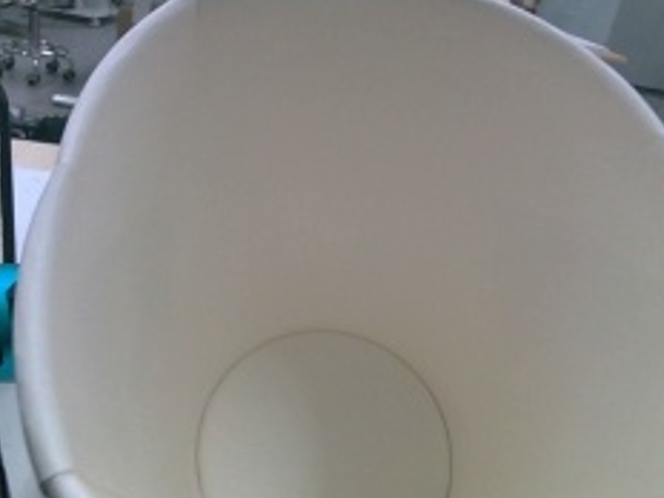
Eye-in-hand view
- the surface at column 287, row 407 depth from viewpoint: 13.0 centimeters
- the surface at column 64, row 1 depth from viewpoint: 332.0 centimeters
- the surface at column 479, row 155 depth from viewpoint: 10.6 centimeters
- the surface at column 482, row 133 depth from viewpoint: 10.4 centimeters
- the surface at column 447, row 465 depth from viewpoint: 12.4 centimeters
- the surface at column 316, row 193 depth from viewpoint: 11.9 centimeters
